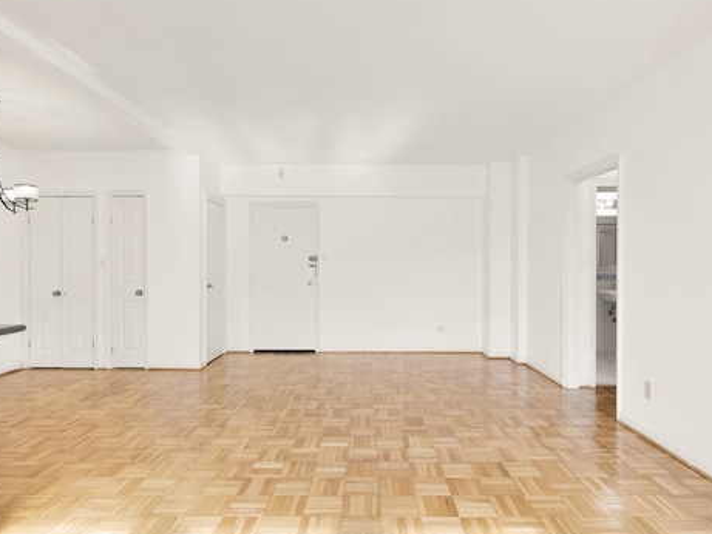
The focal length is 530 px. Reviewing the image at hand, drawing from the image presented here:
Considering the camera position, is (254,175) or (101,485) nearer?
(101,485)

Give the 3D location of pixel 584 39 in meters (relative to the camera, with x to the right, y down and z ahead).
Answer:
(1.35, -1.34, 3.09)

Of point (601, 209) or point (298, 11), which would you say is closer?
point (298, 11)

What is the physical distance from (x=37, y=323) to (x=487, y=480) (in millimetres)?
5540

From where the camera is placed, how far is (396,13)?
280 cm

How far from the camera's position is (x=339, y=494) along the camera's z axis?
2737mm

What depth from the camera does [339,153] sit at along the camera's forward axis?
6339mm

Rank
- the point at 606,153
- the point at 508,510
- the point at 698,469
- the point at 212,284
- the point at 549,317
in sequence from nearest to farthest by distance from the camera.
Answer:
1. the point at 508,510
2. the point at 698,469
3. the point at 606,153
4. the point at 549,317
5. the point at 212,284

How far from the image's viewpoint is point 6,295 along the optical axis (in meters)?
5.98

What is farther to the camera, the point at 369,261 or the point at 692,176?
the point at 369,261

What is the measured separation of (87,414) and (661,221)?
452 centimetres

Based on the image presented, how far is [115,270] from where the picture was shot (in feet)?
20.3

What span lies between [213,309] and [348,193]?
7.51 ft

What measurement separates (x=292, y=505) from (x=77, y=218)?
4.90 meters

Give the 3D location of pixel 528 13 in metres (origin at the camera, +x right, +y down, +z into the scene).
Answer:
(0.91, -1.34, 2.79)

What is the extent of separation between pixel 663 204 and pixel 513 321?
11.1 ft

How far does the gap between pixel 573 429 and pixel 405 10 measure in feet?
9.92

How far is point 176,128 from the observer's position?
5.33m

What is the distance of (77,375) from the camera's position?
588cm

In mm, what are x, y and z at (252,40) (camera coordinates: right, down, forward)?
(-612, -1343, 3185)

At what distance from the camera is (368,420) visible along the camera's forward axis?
4.06 m

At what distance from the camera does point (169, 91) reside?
4158mm

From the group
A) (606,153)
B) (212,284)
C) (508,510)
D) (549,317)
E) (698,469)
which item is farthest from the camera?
(212,284)
